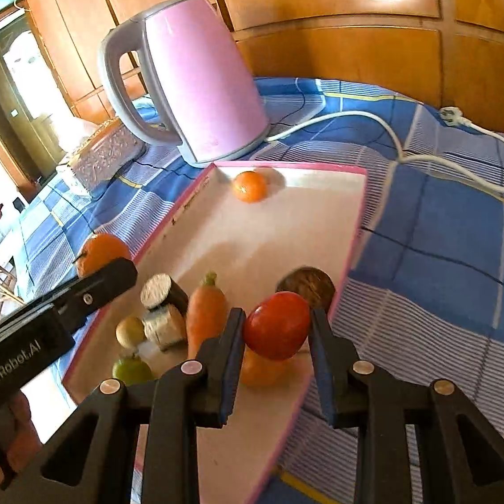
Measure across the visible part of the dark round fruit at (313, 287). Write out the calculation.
Actual size ≈ 3.7 cm
Endpoints: (286, 274), (333, 297)
Size in the image = √((333 - 286)² + (297 - 274)²) = 52 px
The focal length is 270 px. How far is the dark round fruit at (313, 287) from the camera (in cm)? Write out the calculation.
Distance = focal length · actual size / size in the image = 270 · 3.7 / 52 = 19.2 cm
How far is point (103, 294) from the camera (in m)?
0.119
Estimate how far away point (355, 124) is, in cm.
34.9
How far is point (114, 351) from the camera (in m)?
0.203
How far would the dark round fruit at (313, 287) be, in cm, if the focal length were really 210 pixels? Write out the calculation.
Distance = focal length · actual size / size in the image = 210 · 3.7 / 52 = 14.9 cm
